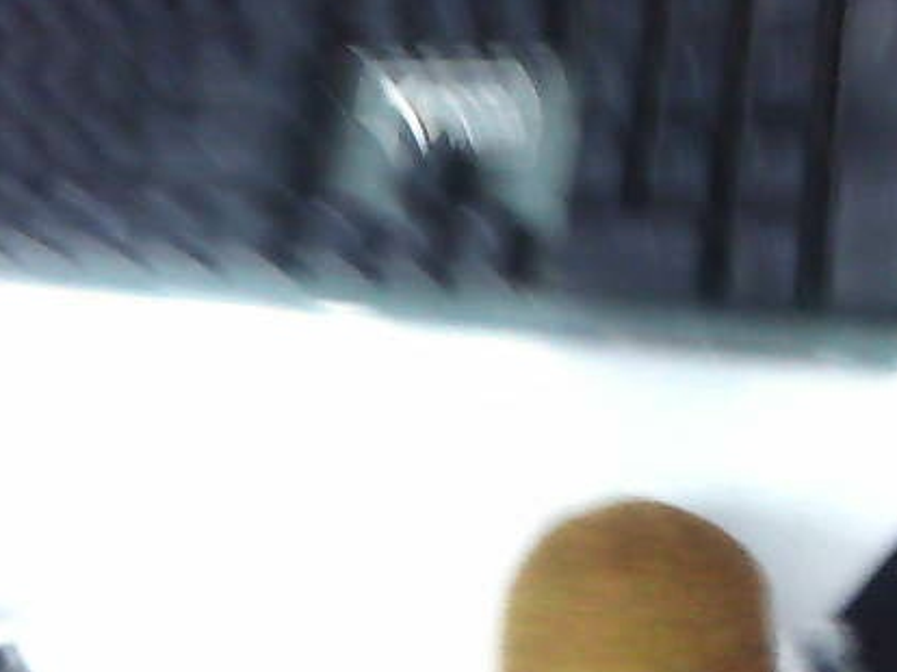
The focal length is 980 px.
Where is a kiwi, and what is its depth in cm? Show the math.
Position in the image: (633, 644)
Edges: (501, 645), (772, 645)
Span in pixels = 772 − 501 = 271 px
True span ≈ 5.0 cm
Depth = focal length × true span / span in pixels = 980 × 5.0 / 271 = 18.1 cm
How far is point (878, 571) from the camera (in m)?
0.209
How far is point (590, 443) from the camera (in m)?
0.239
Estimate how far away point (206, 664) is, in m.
0.250
